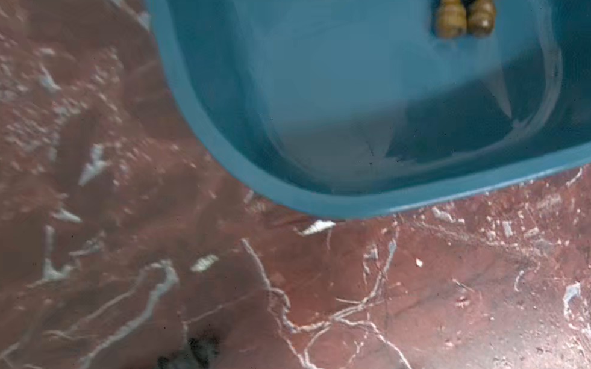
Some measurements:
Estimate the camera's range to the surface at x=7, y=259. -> 18.9 cm
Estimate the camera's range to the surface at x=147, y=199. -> 18.7 cm
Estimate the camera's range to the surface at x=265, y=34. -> 18.7 cm
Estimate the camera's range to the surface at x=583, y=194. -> 16.9 cm
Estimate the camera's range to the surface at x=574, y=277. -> 16.5 cm
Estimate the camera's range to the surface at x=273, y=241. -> 18.0 cm
